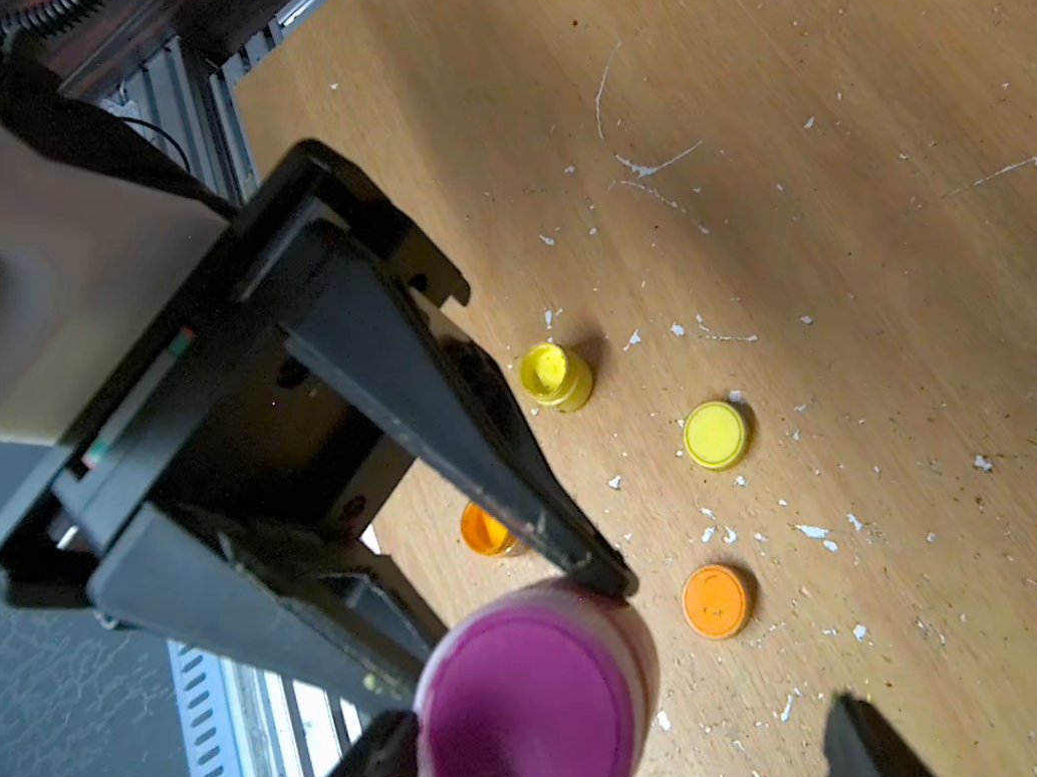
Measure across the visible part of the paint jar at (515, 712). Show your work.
Real span ≈ 3.3 cm
Opposite edges: (419, 685), (641, 749)
Apparent span = √((641 - 419)² + (749 - 685)²) = 231 px
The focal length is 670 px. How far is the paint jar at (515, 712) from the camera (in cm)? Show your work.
Distance = focal length · real span / apparent span = 670 · 3.3 / 231 = 9.6 cm
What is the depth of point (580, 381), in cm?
37.4
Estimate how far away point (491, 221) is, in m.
0.45
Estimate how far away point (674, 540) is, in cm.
35.1
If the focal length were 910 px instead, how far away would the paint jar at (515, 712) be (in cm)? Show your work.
Distance = focal length · real span / apparent span = 910 · 3.3 / 231 = 13.0 cm
